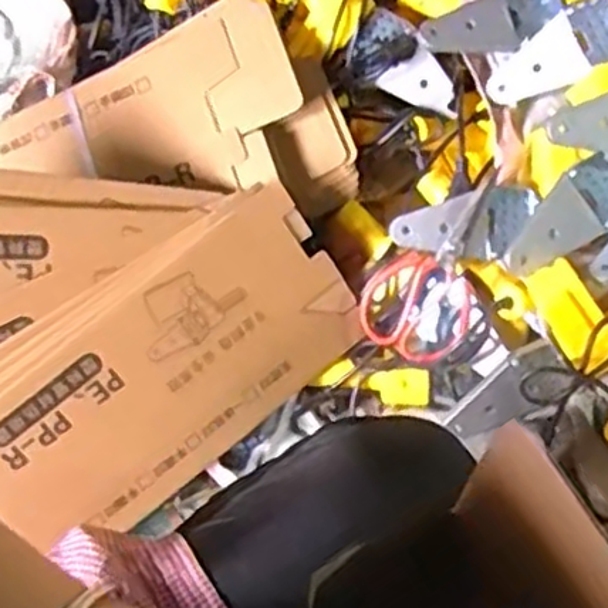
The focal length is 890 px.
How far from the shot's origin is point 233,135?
89.2 centimetres

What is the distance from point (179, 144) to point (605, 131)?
0.405 m

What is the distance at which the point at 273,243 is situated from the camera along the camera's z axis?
2.788 ft

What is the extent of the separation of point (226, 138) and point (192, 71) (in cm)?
7.9

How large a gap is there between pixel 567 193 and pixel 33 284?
491 mm

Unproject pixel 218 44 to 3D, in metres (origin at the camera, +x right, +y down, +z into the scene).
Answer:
(-0.087, -0.261, 0.902)

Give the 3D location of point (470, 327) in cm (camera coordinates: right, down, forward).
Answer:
(16.5, 2.4, 88.3)

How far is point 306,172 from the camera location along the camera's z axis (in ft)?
2.923

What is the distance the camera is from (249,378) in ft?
2.886

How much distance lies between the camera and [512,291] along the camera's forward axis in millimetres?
840

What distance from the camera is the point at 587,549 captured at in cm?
24.7

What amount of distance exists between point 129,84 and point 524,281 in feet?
1.453

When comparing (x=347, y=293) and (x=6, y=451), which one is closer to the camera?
(x=6, y=451)

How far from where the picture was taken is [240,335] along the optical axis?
86.3cm

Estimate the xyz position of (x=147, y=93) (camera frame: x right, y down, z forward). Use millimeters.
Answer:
(-161, -215, 912)

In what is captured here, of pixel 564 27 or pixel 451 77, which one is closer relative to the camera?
pixel 564 27

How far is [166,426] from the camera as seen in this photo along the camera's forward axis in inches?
33.70

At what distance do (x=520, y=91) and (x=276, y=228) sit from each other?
0.892ft

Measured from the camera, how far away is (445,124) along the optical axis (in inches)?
36.00

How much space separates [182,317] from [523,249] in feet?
1.057
